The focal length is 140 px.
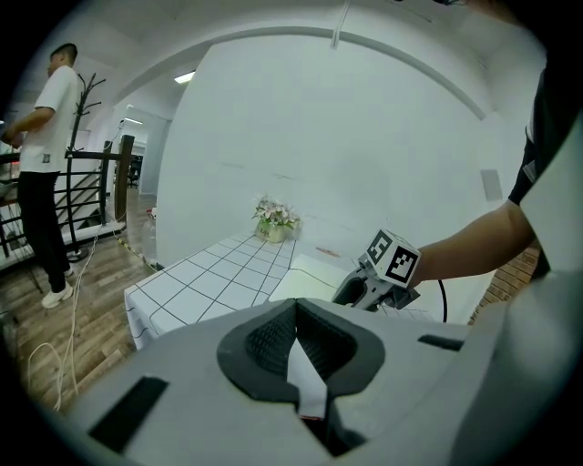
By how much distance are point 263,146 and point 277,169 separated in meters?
0.157

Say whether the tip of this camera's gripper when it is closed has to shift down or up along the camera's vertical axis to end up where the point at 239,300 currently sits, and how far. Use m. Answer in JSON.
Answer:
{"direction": "down", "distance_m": 0.085}

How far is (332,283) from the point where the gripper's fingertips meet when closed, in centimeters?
31.9

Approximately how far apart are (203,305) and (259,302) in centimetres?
10.7

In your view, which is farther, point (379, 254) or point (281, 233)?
point (281, 233)

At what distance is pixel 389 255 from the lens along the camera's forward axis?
18.7 cm

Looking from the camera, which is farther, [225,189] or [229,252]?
[225,189]

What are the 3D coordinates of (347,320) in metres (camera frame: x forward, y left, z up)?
(0.070, -0.033, -0.053)

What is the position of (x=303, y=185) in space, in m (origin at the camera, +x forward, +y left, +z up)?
(0.671, -0.056, 0.232)

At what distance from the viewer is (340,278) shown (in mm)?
436

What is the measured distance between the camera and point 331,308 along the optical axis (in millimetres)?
90

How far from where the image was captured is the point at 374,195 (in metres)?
0.629

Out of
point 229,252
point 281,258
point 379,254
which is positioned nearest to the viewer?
point 379,254

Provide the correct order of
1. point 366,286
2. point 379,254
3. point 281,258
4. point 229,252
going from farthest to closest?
point 281,258
point 229,252
point 366,286
point 379,254

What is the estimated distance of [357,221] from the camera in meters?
0.666

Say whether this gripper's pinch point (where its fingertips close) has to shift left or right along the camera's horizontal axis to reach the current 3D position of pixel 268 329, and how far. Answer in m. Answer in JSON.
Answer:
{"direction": "left", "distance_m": 0.022}

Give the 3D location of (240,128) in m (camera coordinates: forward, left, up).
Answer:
(0.653, 0.301, 0.589)

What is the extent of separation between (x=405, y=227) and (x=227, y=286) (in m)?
0.855

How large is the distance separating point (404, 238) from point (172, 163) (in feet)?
5.237

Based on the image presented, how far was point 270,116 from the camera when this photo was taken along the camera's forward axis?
2.029ft

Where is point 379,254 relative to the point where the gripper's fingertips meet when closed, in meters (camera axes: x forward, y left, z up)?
(0.103, -0.142, 0.013)

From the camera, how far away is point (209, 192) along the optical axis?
0.749m

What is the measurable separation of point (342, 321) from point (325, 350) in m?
0.024

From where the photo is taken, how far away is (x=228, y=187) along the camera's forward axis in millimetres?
728

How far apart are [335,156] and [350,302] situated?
2.109ft

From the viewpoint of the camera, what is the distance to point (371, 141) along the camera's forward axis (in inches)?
22.57

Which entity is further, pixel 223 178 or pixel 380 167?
pixel 223 178
